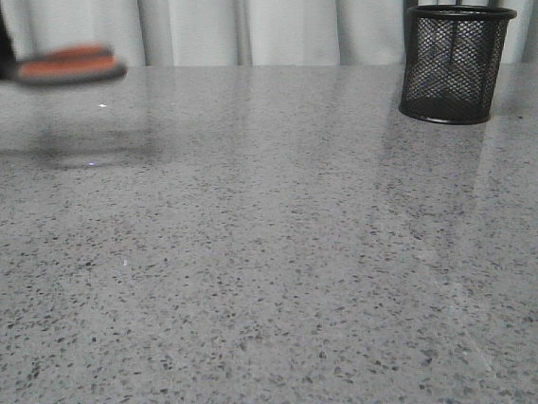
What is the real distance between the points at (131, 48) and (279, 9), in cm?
21.7
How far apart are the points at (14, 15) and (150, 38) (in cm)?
18.7
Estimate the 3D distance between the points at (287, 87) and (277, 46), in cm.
6.0
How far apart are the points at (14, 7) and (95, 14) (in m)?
0.111
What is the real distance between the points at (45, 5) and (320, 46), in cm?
40.7
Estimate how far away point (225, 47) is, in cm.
66.9
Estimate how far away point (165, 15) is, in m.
0.684
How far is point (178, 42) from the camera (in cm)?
66.3
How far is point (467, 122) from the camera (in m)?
0.420
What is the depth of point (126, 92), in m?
0.682
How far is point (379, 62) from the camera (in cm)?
71.0
